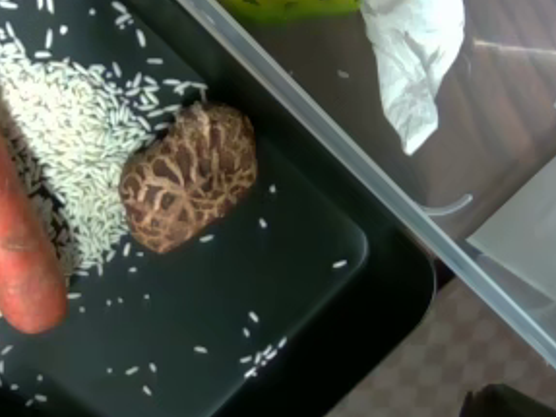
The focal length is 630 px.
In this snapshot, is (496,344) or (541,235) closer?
(541,235)

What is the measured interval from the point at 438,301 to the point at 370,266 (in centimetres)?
5.0

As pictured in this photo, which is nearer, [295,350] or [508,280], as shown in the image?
[508,280]

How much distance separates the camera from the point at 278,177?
0.902ft

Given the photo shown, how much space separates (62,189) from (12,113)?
1.42 inches

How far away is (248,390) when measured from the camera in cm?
30.9

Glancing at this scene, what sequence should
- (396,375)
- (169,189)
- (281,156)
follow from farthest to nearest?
(396,375) → (281,156) → (169,189)

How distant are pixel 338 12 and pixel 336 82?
0.037m

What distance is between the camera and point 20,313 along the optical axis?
0.226 metres

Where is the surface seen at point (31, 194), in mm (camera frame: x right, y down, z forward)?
(-98, -5, 238)

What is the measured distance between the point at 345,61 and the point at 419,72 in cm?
3.0

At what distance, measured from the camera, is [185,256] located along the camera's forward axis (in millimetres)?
273

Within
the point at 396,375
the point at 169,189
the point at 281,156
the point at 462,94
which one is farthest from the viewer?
the point at 396,375

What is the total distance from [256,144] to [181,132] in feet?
0.134

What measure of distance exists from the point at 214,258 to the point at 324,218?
0.053m

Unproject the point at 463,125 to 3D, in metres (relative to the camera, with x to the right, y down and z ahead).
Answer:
(0.081, -0.037, 0.298)

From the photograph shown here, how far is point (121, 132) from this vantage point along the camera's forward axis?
243 mm

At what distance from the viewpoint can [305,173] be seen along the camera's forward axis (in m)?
0.277

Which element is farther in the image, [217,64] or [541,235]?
[541,235]

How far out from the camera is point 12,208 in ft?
0.705

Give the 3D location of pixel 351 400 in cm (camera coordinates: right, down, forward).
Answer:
(3.6, 9.9, 33.6)

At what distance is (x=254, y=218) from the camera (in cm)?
27.8

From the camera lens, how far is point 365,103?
0.911 feet
